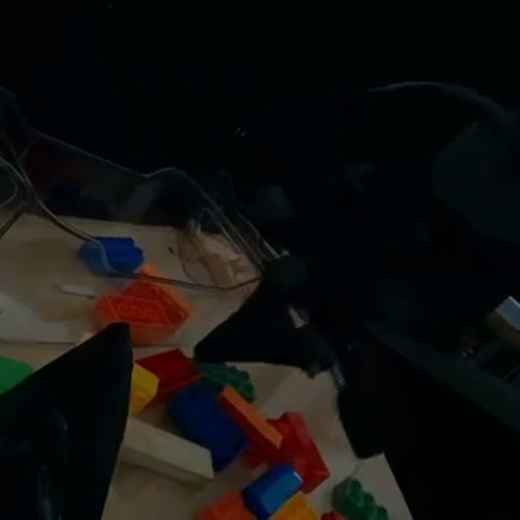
> Can I get the width of the blue block @ (202, 419)? Use centimeters.
3.4 cm.
> Judging from the image, how far is the green block @ (221, 374) from the orange block @ (260, 431)? Use centimeters.
6.8 cm.
> Can you estimate how long the blue block @ (202, 419) is? Use centimeters.
6.6 cm.
